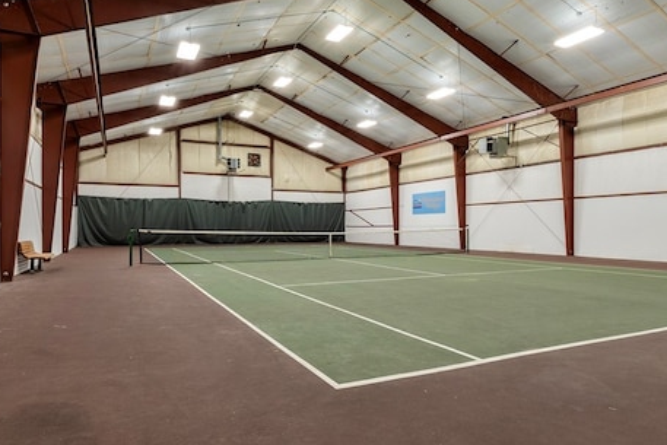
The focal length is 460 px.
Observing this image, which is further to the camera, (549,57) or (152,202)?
(152,202)

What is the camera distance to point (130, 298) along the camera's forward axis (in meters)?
7.14

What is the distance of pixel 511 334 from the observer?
4.57m

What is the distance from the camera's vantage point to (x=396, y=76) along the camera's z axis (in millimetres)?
16947

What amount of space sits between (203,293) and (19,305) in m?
2.43

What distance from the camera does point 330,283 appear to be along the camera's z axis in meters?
8.61

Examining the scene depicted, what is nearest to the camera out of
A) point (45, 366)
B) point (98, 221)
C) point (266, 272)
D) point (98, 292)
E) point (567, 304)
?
point (45, 366)

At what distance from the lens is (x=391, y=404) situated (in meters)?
2.86

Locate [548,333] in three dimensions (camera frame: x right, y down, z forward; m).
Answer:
(2.19, 1.13, 4.62)

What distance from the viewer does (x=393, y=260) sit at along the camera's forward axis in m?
14.3

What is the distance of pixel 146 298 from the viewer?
711 cm

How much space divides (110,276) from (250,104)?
15.4m

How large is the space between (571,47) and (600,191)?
4646 millimetres

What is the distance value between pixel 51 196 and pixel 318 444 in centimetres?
1479

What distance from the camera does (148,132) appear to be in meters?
23.2

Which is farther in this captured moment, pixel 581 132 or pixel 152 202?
pixel 152 202

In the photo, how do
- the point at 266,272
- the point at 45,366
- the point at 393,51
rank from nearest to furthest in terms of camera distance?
1. the point at 45,366
2. the point at 266,272
3. the point at 393,51

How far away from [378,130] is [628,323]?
18.1m

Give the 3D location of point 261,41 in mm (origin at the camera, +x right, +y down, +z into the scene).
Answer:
(-2338, -5976, 15300)

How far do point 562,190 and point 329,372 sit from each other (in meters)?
14.2

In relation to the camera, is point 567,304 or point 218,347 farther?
point 567,304

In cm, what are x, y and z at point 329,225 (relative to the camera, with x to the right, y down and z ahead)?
(-23, 18, 2913)

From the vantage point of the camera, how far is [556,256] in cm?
1517
